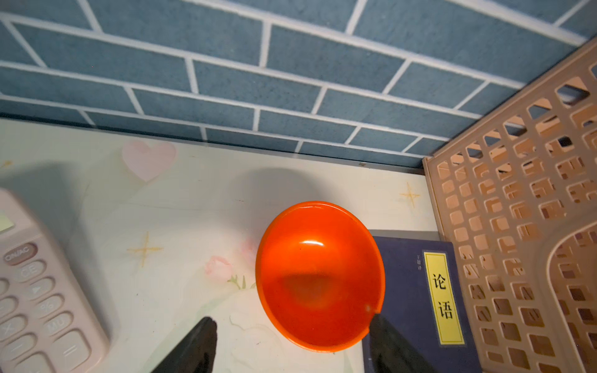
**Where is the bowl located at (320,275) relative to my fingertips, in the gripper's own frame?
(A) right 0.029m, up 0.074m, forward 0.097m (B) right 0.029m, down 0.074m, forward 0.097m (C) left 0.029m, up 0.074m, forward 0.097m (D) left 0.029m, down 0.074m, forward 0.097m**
B

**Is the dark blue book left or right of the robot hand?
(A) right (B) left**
A

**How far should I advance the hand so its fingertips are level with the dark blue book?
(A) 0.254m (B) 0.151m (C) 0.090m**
C

